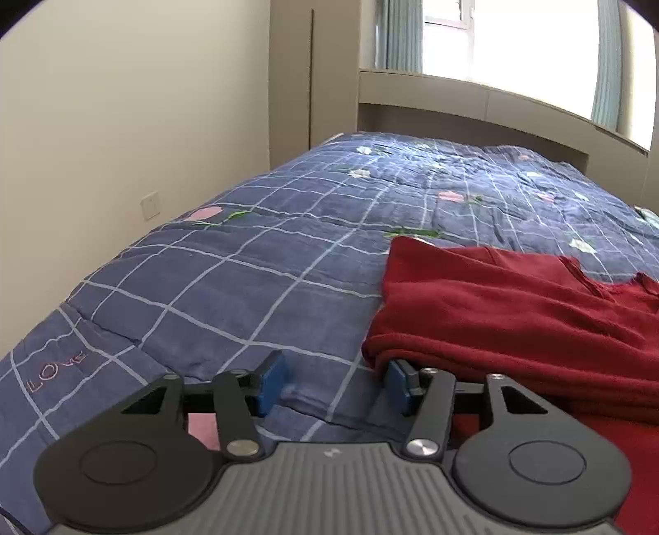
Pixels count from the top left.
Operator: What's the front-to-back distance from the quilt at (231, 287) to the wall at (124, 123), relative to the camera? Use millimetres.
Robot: 541 mm
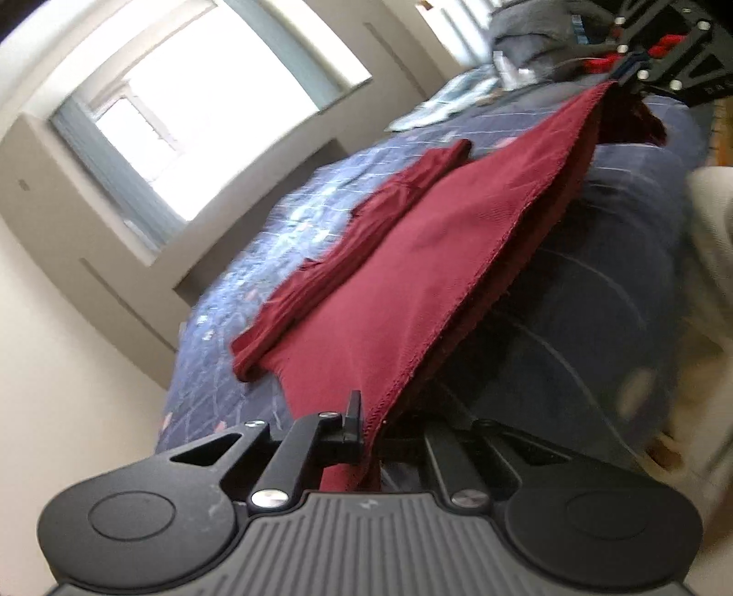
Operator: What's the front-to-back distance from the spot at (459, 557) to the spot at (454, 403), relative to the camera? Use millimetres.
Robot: 168 mm
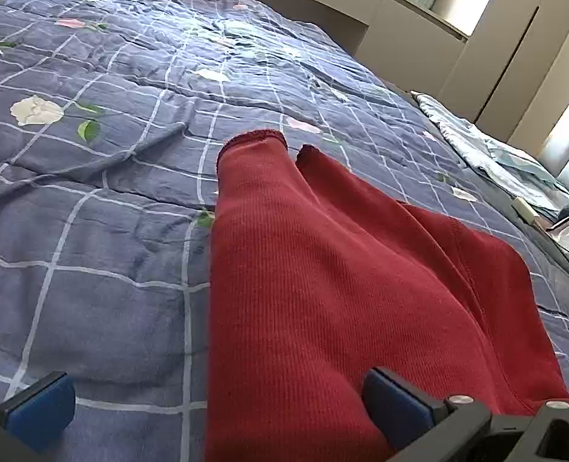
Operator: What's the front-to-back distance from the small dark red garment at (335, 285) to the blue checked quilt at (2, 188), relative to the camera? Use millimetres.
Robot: 41 mm
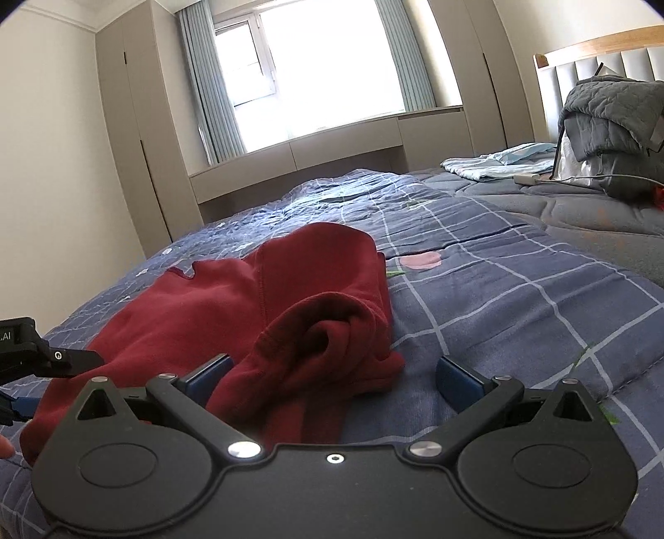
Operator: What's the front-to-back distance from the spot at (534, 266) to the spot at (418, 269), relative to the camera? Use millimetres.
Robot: 77 mm
